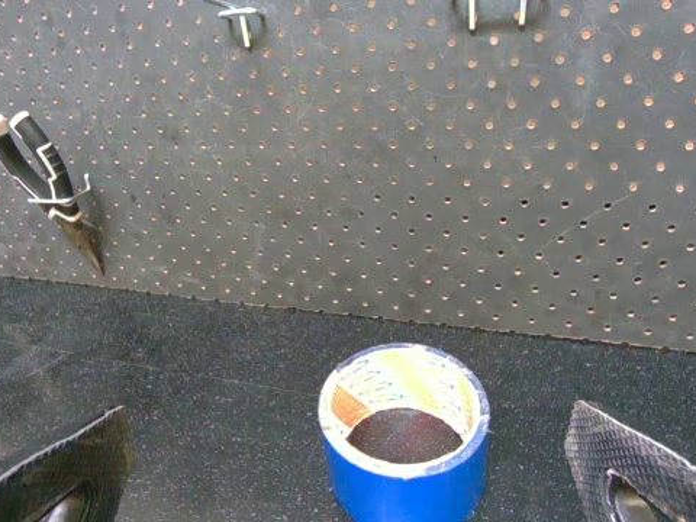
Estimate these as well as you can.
Prompt: Distance between the tape roll near (403,432) and the surface at (493,351) please
1. 2 in
2. 1 in
3. 4 in
Response: 3.

Prompt: Determine whether the surface at (463,380) or the surface at (403,245) is closer to the camera.
1. the surface at (463,380)
2. the surface at (403,245)
Response: 1.

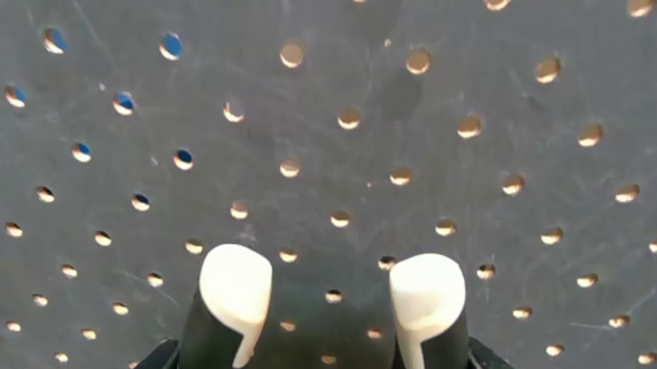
Prompt: Distance between the surface at (32,193) and the black perforated pegboard near (492,125) please
1. 16 in
2. 7 in
3. 11 in
4. 4 in
Response: 4.

